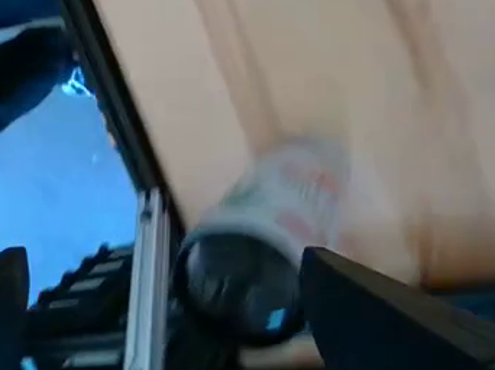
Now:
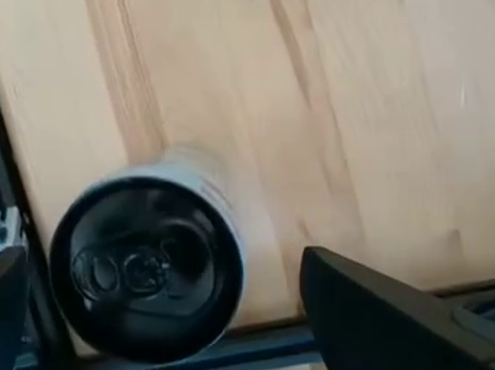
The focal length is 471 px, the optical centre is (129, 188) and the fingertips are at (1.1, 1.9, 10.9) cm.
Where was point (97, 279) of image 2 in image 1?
[206, 289]
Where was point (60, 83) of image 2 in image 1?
[184, 82]
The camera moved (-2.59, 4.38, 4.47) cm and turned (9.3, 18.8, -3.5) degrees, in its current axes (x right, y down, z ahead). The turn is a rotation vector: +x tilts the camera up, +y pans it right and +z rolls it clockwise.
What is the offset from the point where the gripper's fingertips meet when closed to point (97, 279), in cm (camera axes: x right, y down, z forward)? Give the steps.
Same point in image 1: (206, 289)
Lens distortion: small
Without the rotation = (206, 289) rotated by (-9.3, -18.8, 3.5) degrees = (41, 374)
Disparity in y = 374 - 279 = 95 px
Pixels from centre = 374 - 188 = 186 px
Depth = (focal length * move down - pixels from centre * move ahead) / disparity = (471 * 4.38 - 186 * 4.47) / 95 = (2062.98 - 831.42) / 95 = 1231.56 / 95 = 13.0 cm
Right of the camera = (x - centre x) * depth / focal length = (97 - 129) * 13.0 / 471 = -0.9 cm
Down from the camera = (y - centre y) * depth / focal length = (279 - 188) * 13.0 / 471 = 2.5 cm
From the fingertips = (right, down, depth) - fingertips = (-0.9, 2.5, 13.0) - (1.1, 1.9, 10.9) = (-2.0, 0.6, 2.1) cm
If I closed now, would that point be between the fingertips? no
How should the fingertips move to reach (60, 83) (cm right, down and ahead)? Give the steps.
Same point in image 1: (184, 82)
Lens distortion: small
Without the rotation = (184, 82) rotated by (-9.3, -18.8, 3.5) degrees = (32, 159)
Disparity in y = 159 - 83 = 76 px
Pixels from centre = 159 - 188 = -29 px
Depth = (focal length * move down - pixels from centre * move ahead) / disparity = (471 * 4.38 - (-29) * 4.47) / 76 = (2062.98 - (-129.63)) / 76 = 2192.61 / 76 = 28.9 cm
Right of the camera = (x - centre x) * depth / focal length = (60 - 129) * 28.9 / 471 = -4.2 cm
Down from the camera = (y - centre y) * depth / focal length = (83 - 188) * 28.9 / 471 = -6.4 cm
From the fingertips = (right, down, depth) - fingertips = (-4.2, -6.4, 28.9) - (1.1, 1.9, 10.9) = (-5.3, -8.3, 18.0) cm
If I closed now, would that point be between the fingertips? no
